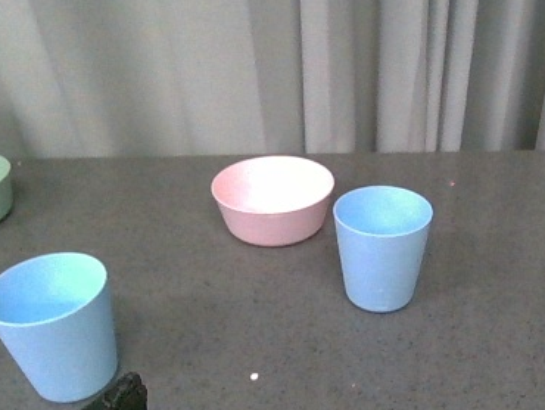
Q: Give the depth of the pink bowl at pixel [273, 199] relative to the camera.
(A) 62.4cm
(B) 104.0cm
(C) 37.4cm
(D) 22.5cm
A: A
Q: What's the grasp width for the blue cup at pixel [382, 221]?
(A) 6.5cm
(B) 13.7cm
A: A
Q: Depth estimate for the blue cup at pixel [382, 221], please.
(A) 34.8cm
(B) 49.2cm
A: B
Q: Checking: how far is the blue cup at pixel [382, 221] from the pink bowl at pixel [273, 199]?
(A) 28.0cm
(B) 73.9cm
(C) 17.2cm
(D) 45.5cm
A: C
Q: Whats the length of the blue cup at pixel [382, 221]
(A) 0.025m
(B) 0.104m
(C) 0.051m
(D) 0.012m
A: B
